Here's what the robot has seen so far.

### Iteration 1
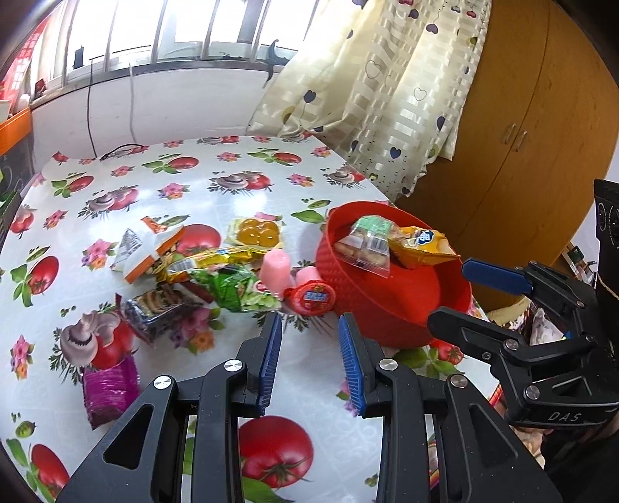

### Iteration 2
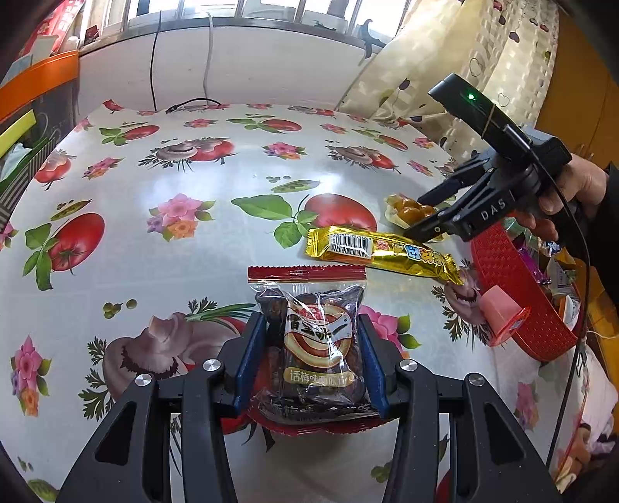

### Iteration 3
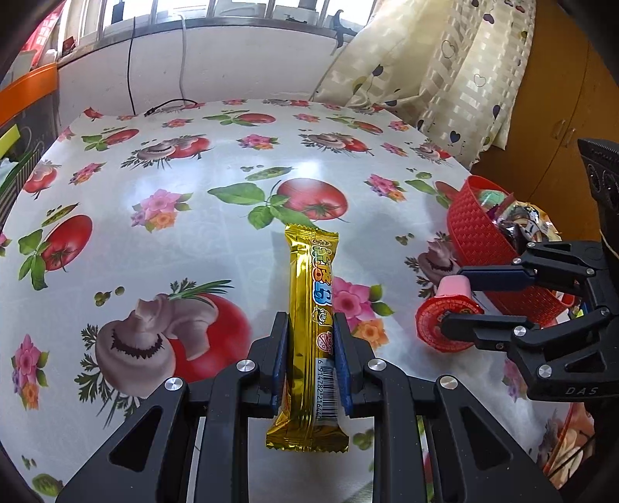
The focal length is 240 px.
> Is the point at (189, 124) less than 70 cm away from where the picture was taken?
yes
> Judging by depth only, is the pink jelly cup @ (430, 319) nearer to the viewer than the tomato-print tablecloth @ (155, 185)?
yes
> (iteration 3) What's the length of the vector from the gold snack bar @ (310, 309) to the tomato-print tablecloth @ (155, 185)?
19.7 cm
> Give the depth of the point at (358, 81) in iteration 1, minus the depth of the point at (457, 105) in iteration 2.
35.9 cm
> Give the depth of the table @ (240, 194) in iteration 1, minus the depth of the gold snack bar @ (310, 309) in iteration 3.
26.6 cm
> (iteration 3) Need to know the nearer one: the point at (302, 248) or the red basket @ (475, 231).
the point at (302, 248)
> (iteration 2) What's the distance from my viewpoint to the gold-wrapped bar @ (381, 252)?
16.4 cm
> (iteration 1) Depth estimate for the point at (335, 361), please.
21.7 cm
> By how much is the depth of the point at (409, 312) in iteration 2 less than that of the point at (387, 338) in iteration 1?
7.1 cm
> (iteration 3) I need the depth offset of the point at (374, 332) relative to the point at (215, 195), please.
-5.4 cm
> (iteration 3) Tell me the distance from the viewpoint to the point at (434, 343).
13.2 cm
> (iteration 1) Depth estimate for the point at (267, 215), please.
35.0 cm
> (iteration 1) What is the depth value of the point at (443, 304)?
29.9 cm
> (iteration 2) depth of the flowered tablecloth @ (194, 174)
21.1 cm
